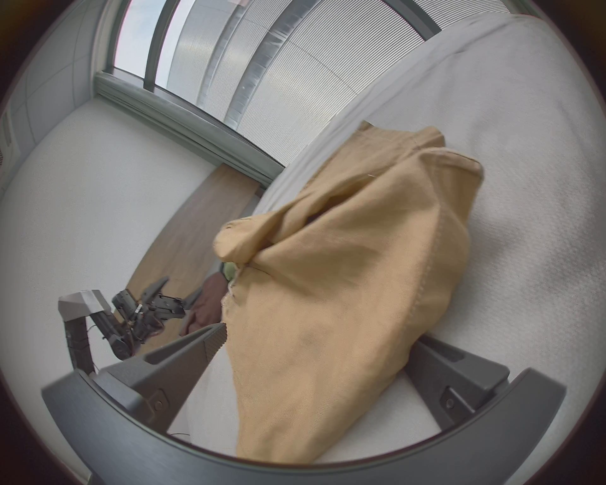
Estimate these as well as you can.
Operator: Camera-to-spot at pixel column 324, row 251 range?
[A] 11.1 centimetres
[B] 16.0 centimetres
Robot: [A]
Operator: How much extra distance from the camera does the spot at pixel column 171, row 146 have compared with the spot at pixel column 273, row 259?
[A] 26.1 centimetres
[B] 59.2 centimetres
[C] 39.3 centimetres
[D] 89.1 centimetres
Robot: [D]
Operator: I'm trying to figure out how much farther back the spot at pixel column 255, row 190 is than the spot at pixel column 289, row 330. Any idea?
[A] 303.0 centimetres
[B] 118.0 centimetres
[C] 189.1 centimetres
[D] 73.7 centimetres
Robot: [B]
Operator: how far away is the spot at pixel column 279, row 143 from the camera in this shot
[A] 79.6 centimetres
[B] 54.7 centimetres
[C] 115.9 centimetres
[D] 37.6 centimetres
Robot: [C]
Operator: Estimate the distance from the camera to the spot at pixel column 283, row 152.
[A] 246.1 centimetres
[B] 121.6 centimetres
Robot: [B]
